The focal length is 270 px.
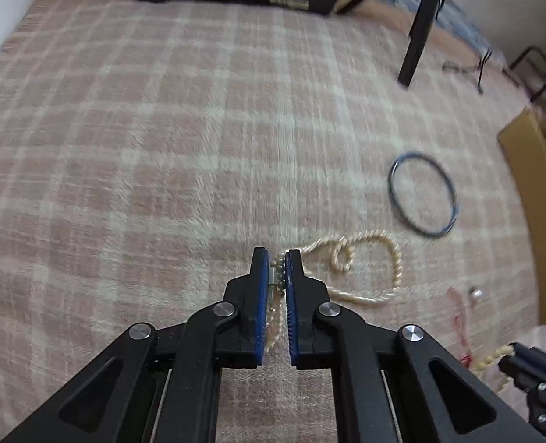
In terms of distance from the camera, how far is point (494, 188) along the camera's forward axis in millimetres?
211

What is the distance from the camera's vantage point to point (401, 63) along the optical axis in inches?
9.57

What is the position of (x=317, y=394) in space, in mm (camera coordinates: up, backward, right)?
(-98, -127, 24)

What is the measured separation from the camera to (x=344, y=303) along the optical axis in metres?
0.147

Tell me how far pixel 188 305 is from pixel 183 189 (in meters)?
0.064

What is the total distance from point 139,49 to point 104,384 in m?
0.233

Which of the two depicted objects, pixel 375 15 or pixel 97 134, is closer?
pixel 97 134

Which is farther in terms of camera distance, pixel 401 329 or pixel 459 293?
pixel 459 293

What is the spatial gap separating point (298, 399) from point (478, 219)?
20.4 centimetres

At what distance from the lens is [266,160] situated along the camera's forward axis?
16.4cm

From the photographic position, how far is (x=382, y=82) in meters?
0.219

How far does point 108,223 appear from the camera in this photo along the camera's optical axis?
131mm

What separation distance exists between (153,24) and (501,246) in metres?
0.394

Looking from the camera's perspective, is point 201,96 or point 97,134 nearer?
point 97,134

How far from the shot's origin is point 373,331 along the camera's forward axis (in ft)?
0.251

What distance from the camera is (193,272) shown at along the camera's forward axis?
0.135m

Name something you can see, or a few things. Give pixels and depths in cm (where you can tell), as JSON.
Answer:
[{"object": "pink checked blanket", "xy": [142, 131], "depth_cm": 15.1}, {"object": "cream pearl necklace", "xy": [394, 258]}]

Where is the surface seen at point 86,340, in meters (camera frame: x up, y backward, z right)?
(-0.067, -0.109, -0.097)
